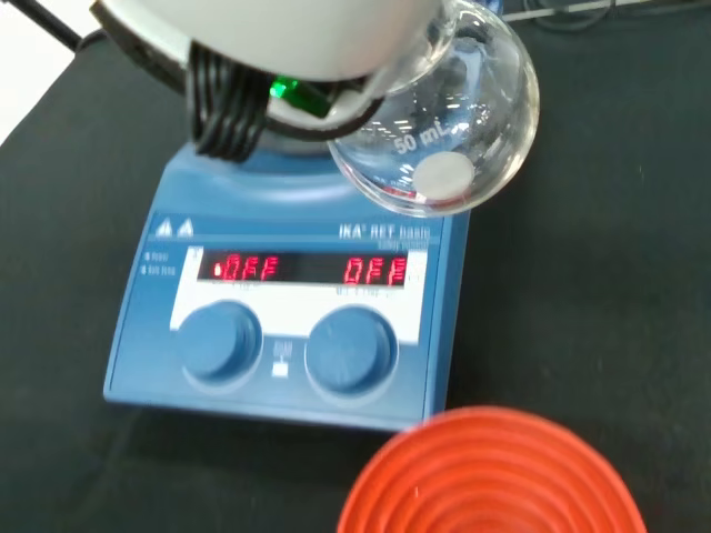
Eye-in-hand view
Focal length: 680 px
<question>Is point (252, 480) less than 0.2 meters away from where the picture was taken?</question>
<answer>No</answer>
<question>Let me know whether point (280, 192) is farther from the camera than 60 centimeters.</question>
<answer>No</answer>
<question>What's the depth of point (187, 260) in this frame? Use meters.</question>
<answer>I'd estimate 0.327 meters.</answer>
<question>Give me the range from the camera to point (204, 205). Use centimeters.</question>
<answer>I'd say 33.6 centimeters.</answer>
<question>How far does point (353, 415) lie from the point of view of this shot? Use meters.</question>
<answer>It's 0.272 meters away.</answer>
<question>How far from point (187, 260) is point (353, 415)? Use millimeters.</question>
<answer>Around 116 millimeters, point to point.</answer>
